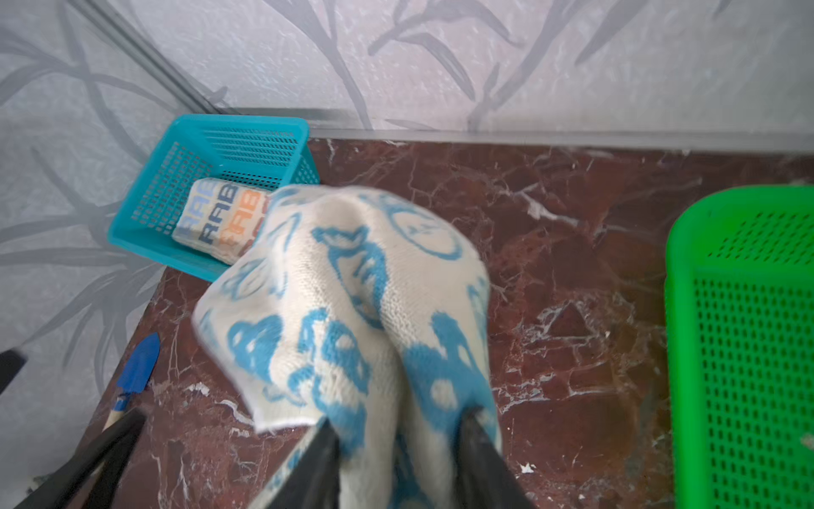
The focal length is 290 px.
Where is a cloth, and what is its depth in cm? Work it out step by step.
Location: (224, 209)
Edge pixels: (207, 253), (236, 183)
Size in the image = sqrt((236 - 207)^2 + (253 - 183)^2) = 76 px
Real size ≈ 13.2 cm
Distance = focal length * real size / size in the image = 290 * 13.2 / 76 = 50.4 cm
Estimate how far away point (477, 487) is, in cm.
6.7
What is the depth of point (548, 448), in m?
0.310
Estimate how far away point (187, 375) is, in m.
0.486
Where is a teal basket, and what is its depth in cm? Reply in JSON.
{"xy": [252, 151], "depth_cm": 55.7}
